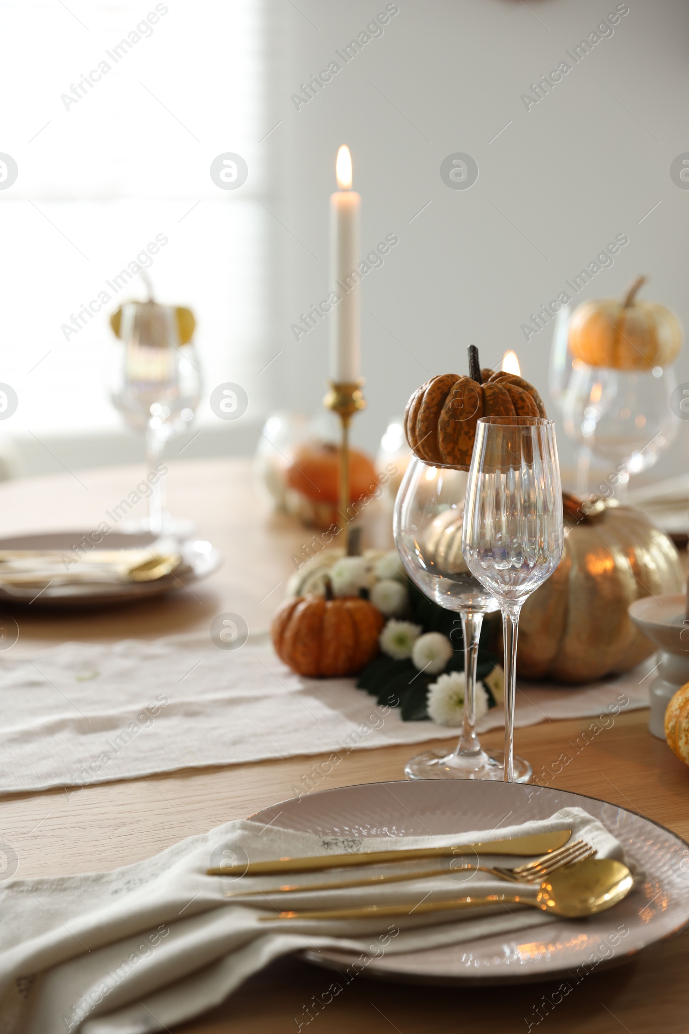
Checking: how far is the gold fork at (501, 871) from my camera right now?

About 0.773 meters.

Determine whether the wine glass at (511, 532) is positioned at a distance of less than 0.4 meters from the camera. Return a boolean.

False

